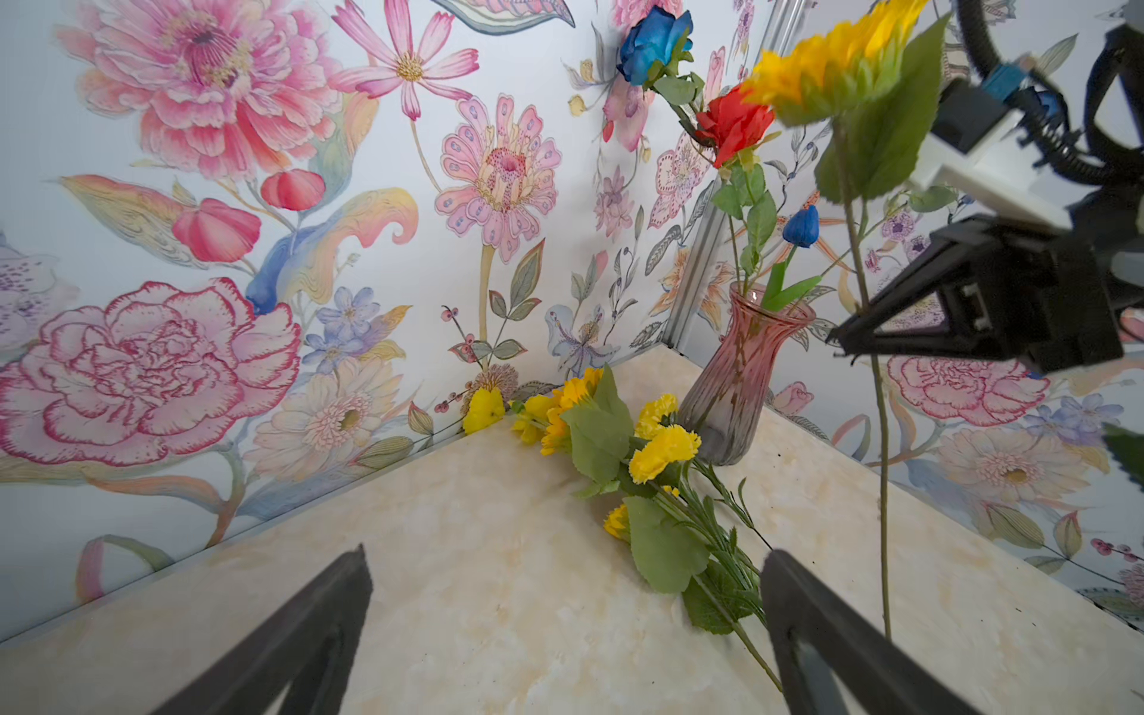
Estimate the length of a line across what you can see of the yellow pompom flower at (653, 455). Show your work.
Physical size: about 6.8 cm
Edge pixels: (629, 469), (695, 434)
Apparent size = sqrt((695 - 629)^2 + (469 - 434)^2) = 75 px
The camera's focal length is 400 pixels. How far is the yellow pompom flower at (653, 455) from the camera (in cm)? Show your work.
Distance = focal length * physical size / apparent size = 400 * 6.8 / 75 = 36.3 cm
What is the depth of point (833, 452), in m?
0.62
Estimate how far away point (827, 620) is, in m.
0.07
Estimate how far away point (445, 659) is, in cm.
30.5
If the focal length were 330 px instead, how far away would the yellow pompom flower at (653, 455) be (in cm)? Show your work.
Distance = focal length * physical size / apparent size = 330 * 6.8 / 75 = 29.9 cm
